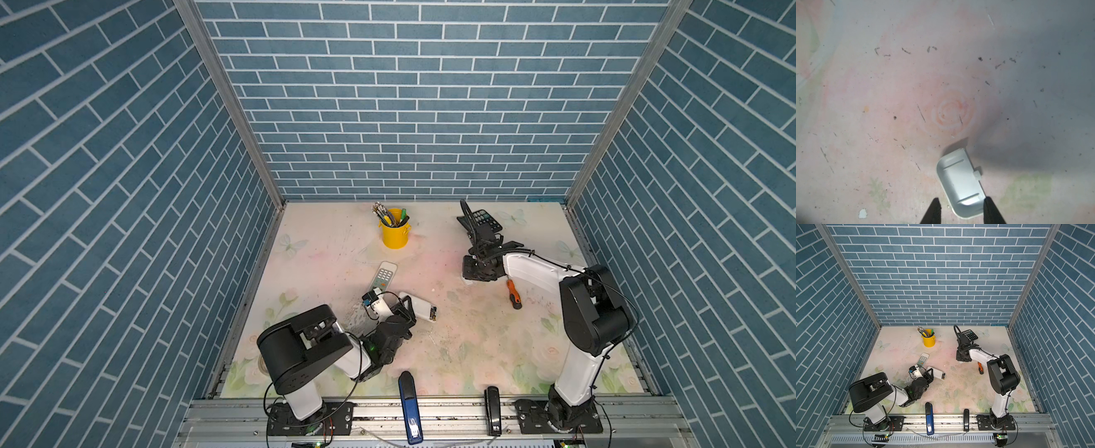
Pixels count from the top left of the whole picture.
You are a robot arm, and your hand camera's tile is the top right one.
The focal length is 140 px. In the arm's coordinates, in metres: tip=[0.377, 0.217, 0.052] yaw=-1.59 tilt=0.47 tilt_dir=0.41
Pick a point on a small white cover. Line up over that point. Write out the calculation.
Small white cover: pixel (960, 183)
Going straight down, the gripper lands at: (966, 181)
Offset right in the image: about -0.006 m
Offset up in the image: about -0.003 m
Image right, in the arm's axes = (cos(yaw), sin(yaw)) = (cos(-1.59), sin(-1.59)) = (-0.019, -1.000)
Image up, in the arm's axes = (-sin(yaw), cos(yaw)) = (1.000, -0.019)
Move = offset right * image right + offset up * image up = -0.006 * (-0.019, -1.000) + (-0.003) * (1.000, -0.019) = (-0.003, 0.006) m
New position = tip + move = (0.377, 0.217) + (-0.003, 0.006) = (0.374, 0.223) m
Distance to move = sqrt((-0.003)^2 + 0.006^2) = 0.007 m
Already lined up (within 0.02 m)? 0.007 < 0.02, so yes
